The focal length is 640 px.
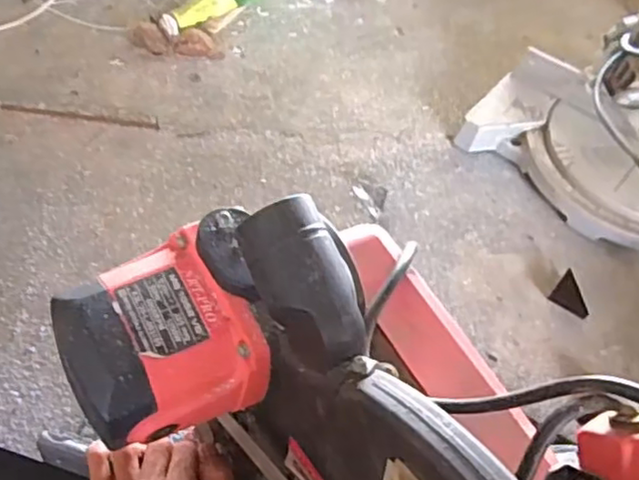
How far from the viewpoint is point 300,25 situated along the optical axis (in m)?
0.96

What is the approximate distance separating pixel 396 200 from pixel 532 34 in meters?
0.40

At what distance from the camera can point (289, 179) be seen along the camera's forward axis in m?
0.79

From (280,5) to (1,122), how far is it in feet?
1.47

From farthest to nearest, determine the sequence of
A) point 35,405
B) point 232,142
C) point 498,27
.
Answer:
point 498,27
point 232,142
point 35,405

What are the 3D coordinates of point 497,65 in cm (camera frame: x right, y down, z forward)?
(22.5, -23.2, 96.5)

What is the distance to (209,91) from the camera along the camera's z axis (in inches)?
33.58

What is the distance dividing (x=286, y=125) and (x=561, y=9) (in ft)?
1.60

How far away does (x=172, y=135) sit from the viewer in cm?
80.2

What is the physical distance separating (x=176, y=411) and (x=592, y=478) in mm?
203

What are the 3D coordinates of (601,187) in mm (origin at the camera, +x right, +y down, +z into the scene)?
(303, -54, 816)

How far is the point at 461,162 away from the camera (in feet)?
2.83

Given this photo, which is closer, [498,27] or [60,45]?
[60,45]

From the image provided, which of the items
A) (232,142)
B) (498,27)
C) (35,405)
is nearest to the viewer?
(35,405)

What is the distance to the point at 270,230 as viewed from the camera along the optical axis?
31.3 centimetres

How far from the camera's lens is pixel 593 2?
1085 millimetres

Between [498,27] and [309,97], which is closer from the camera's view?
[309,97]

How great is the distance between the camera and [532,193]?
837 millimetres

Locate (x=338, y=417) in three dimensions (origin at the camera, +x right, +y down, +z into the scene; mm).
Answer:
(7, 88, 317)

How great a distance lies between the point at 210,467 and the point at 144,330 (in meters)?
0.14

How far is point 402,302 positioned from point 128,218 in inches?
16.19

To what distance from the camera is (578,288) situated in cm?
74.8
